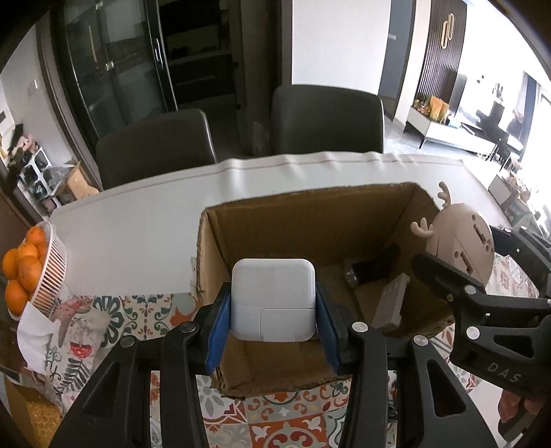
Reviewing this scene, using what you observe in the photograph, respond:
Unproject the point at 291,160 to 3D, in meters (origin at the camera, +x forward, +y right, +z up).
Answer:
(0.458, 0.041, 0.166)

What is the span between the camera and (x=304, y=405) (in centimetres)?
19.6

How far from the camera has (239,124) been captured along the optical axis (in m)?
1.448

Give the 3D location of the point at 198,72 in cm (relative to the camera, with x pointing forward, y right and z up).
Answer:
(212.3, -101.9, 220.6)

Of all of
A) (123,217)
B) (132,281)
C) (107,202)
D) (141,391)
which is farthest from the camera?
(107,202)

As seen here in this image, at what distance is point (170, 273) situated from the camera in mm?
304

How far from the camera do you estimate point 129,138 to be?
0.419 metres

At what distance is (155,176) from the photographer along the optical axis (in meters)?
0.481

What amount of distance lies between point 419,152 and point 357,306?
245.2 centimetres

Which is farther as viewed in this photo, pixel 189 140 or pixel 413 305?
pixel 189 140

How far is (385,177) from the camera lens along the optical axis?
16.93 inches

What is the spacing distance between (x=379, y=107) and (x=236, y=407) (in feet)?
2.701

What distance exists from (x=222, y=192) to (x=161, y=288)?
0.217 metres

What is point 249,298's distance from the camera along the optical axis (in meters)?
0.102

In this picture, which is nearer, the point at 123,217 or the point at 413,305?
the point at 413,305

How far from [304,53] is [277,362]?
4.307 ft

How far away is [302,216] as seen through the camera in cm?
20.3

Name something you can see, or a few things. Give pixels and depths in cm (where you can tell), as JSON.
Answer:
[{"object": "white tissue pack", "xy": [38, 331]}, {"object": "open cardboard box", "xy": [310, 221], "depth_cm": 21.0}, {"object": "grey flat block", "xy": [391, 302], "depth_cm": 22.2}, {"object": "white square power adapter", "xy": [273, 299], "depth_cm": 10.1}, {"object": "clock", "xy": [460, 241]}, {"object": "patterned cloth", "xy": [282, 424]}]
